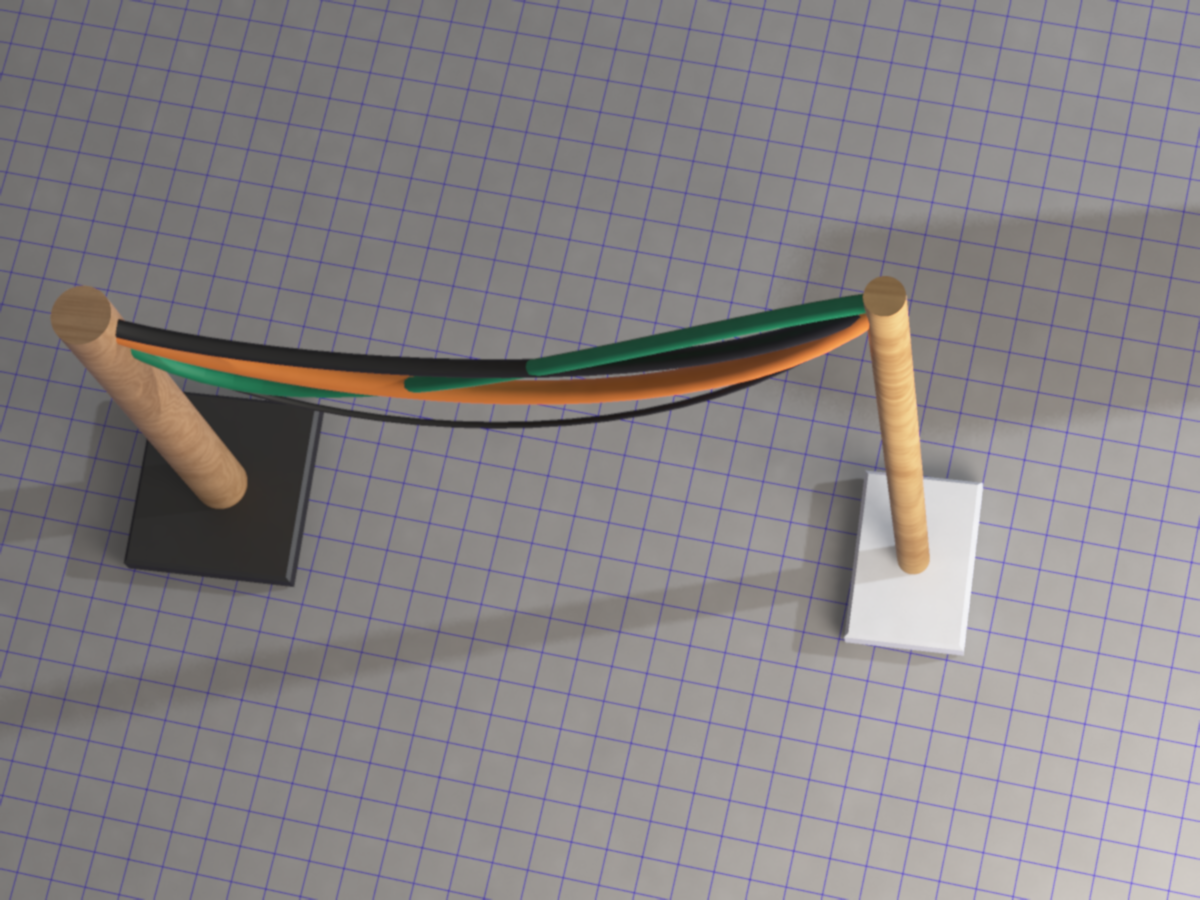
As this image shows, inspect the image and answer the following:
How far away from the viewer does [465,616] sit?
1715 mm

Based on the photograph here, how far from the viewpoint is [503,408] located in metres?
1.744

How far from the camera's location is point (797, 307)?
4.343 feet

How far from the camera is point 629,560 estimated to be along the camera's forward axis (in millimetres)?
1713

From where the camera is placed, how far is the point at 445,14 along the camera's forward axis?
71.29 inches

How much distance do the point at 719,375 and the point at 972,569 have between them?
314 millimetres

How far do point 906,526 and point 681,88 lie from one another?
12.49 inches

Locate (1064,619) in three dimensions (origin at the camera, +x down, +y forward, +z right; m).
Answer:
(0.085, 1.678, 0.233)

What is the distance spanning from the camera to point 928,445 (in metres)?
1.712

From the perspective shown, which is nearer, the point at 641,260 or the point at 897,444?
the point at 897,444

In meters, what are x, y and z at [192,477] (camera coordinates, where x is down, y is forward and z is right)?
(0.014, 1.674, -0.204)

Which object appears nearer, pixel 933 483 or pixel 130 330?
pixel 130 330

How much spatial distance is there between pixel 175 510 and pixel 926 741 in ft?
1.329

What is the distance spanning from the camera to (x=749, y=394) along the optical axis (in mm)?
1730

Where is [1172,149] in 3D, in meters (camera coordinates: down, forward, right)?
(-0.157, 1.741, 0.298)

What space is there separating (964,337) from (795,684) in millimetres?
202

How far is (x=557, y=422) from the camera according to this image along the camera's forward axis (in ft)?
5.017

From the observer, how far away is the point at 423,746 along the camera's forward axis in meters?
1.698

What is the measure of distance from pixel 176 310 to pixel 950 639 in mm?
450

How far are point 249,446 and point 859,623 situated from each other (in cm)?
33.1
